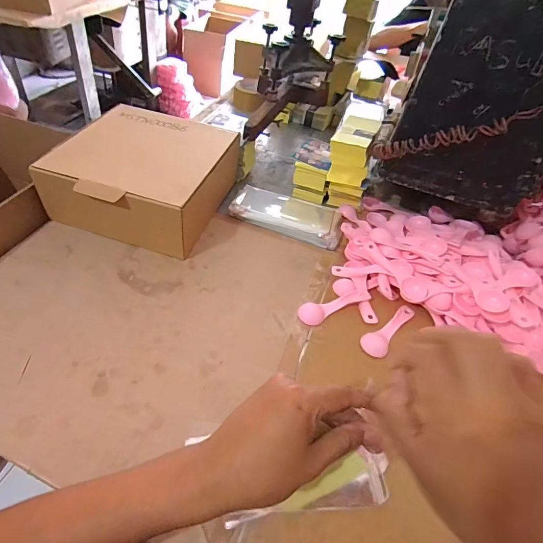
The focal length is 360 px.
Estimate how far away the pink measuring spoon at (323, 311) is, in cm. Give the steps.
Opposite edges: (297, 316), (370, 298)
Actual span parallel to the image plane ≈ 10.9 cm
Apparent span = sqrt((370 - 297)^2 + (316 - 298)^2) = 75 px
Depth = focal length * actual span / apparent span = 360 * 10.9 / 75 = 52.3 cm
